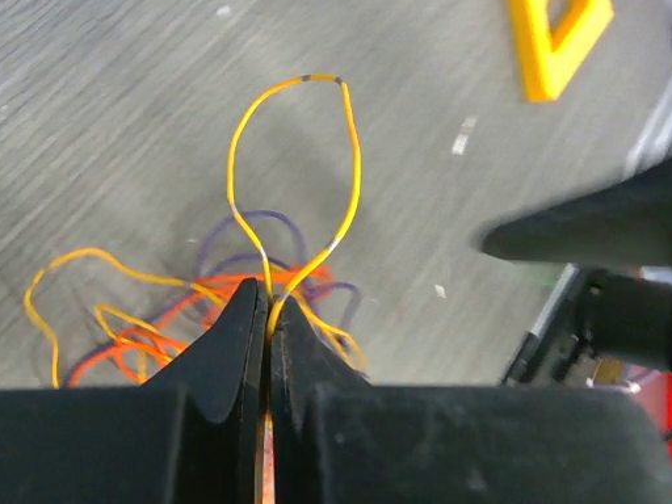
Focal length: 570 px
<question>Taking depth into account, what's the distance between the spot at <285, 361> and the spot at <484, 301>?</question>
<answer>0.294 m</answer>
<question>Would you say the spot at <46, 263> or the spot at <285, 361> is farther from the camera?</question>
<answer>The spot at <46, 263></answer>
<question>How far away from the viewer does the spot at <158, 160> sit?</question>
<answer>0.208 m</answer>
<question>is the spot at <230, 250> nearer to camera compared to the spot at <484, 301>
(Y/N)</question>
<answer>Y</answer>
<question>In this picture, how far from the camera is the spot at <210, 218>?</question>
<answer>0.227 m</answer>
<question>Find the depth of the spot at <124, 137>.</question>
<answer>0.198 m</answer>
